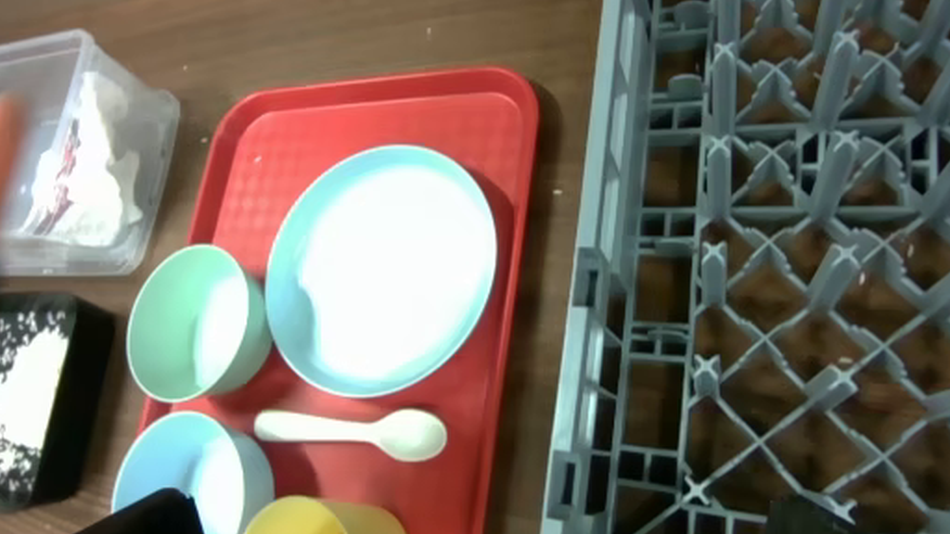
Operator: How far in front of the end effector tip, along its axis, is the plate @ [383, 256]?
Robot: ~344 millimetres
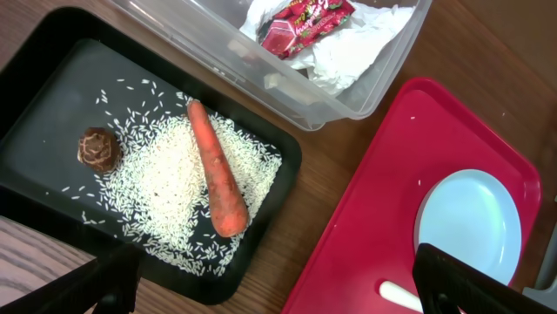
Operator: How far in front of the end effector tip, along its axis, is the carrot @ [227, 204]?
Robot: ~159 millimetres
